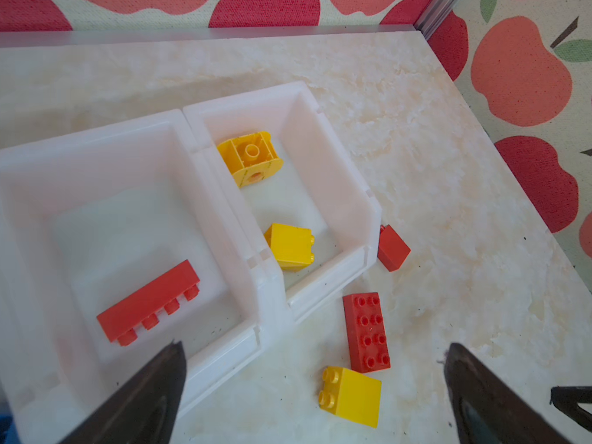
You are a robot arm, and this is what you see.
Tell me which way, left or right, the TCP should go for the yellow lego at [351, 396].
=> Confirmed: right.
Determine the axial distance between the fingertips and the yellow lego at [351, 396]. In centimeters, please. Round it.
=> I'd say 8 cm.
